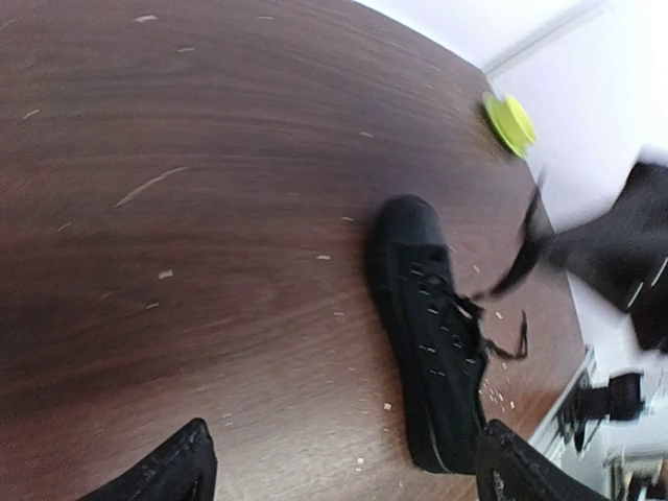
how much behind the spot at pixel 227,221 is the spot at pixel 542,358
(Unit: m) Leave out the unit. Answer: 0.233
Okay, the spot at pixel 135,456 versus the spot at pixel 164,18: which one's closer to the camera? Answer: spot at pixel 135,456
Given the spot at pixel 477,419 and the spot at pixel 122,191, return the one farther from the camera. Answer: spot at pixel 477,419
Estimate how far from the lens the spot at pixel 435,208 is. (Unit: m) Leave out the unit. Answer: 0.392
What is the distance between the spot at pixel 135,456 and the spot at pixel 477,419, measured point to point, in m? Leave out the unit. Answer: 0.243
Can you measure the spot at pixel 435,208 to the spot at pixel 542,358, in m? Leave out the unit. Answer: 0.299
